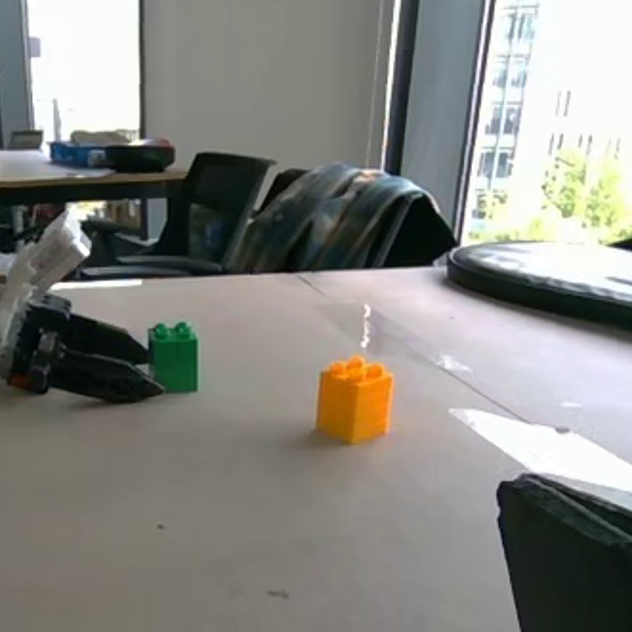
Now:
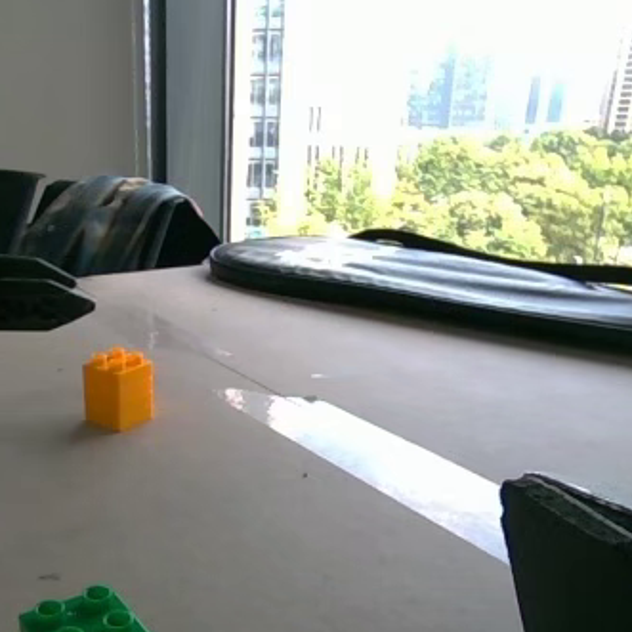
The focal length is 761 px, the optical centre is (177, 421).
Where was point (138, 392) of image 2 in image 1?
[375, 405]
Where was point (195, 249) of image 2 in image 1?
[429, 247]
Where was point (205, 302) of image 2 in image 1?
[442, 309]
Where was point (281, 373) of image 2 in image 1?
[528, 397]
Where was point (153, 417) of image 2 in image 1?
[386, 431]
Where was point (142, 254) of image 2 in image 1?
[371, 250]
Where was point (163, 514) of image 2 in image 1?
[396, 541]
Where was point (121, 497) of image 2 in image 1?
[352, 516]
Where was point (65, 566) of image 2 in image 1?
[295, 582]
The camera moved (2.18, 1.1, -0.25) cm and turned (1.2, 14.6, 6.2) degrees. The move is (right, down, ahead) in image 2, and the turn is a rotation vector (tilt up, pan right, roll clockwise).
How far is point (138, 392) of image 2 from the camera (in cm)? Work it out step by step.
Match in image 1: (375, 405)
Lens distortion: small
Corrected for the turn = (375, 405) rotated by (-1.2, -14.6, -6.2) degrees = (175, 411)
Shift in x = 175 - 138 = 37 px
Pixels from centre = 175 - 177 = -2 px
Depth = (focal length * move right - pixels from centre * move ahead) / shift = (761 * 2.18 - (-2) * (-0.25)) / 37 = (1658.98 - 0.5) / 37 = 1658.48 / 37 = 44.8 cm
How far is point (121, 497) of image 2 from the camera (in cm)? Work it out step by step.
Match in image 1: (352, 516)
Lens distortion: small
Corrected for the turn = (352, 516) rotated by (-1.2, -14.6, -6.2) degrees = (165, 521)
Shift in x = 165 - 121 = 44 px
Pixels from centre = 165 - 177 = -12 px
Depth = (focal length * move right - pixels from centre * move ahead) / shift = (761 * 2.18 - (-12) * (-0.25)) / 44 = (1658.98 - 3) / 44 = 1655.98 / 44 = 37.6 cm
